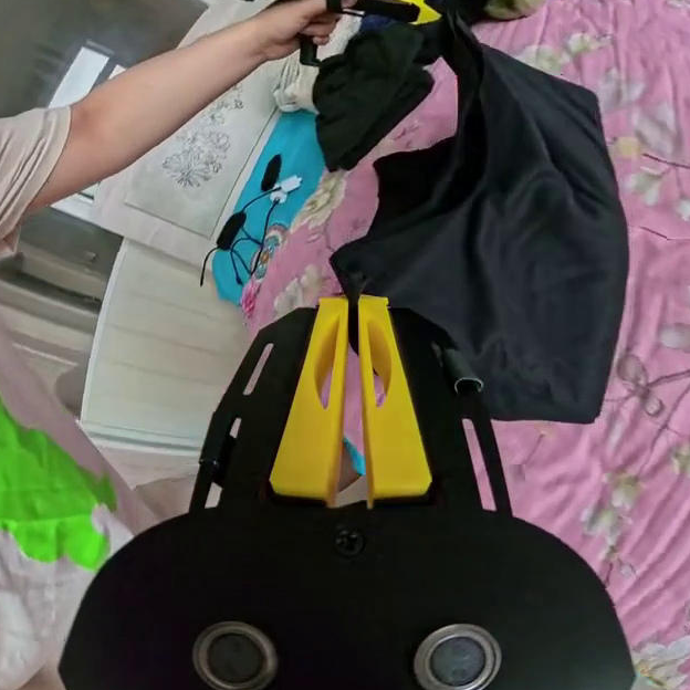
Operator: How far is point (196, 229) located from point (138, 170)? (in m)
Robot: I get 0.365 meters.
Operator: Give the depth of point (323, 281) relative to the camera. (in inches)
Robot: It's roughly 25.1 inches from the lens.
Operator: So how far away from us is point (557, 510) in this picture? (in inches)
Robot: Maybe 10.7 inches.
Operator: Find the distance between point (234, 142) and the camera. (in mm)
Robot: It's 1095 millimeters away.
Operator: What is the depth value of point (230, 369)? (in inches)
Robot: Point (230, 369) sits about 71.7 inches away.
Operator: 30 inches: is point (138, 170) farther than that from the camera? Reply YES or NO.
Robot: YES.
